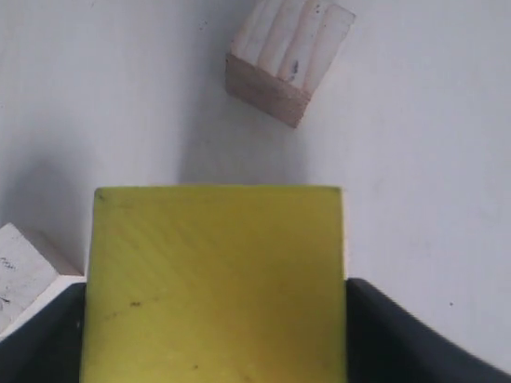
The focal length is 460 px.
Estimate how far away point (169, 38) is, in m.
0.292
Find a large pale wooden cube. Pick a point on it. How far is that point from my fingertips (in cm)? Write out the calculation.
Where the fingertips would meet: pixel (218, 315), depth ≈ 12.0 cm
Large pale wooden cube: pixel (284, 49), depth ≈ 23.4 cm
Forward = object depth - fingertip depth = 23.4 - 12.0 = 11.4 cm
Right of the fingertips ≈ 3.5 cm
Down from the fingertips ≈ -10.3 cm
Straight-line distance = sqrt(forward^2 + right^2 + down^2) = sqrt(11.4^2 + 3.5^2 + (-10.3)^2) = 15.8 cm
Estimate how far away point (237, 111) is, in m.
0.280
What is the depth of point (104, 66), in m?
0.290
